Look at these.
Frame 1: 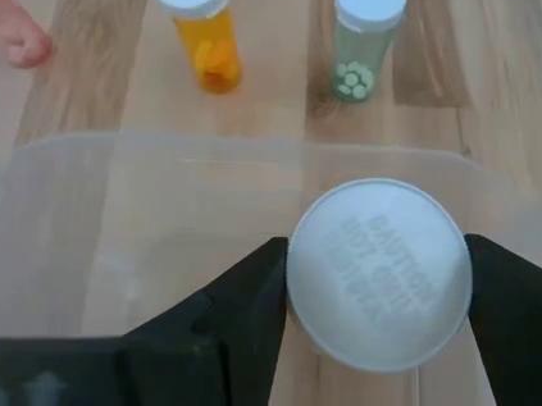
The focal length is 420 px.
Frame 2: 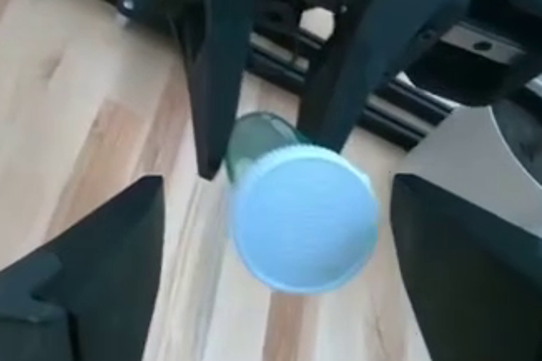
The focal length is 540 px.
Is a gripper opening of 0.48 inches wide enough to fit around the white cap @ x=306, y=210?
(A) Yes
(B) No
B
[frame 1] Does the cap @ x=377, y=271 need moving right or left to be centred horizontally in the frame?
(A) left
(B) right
A
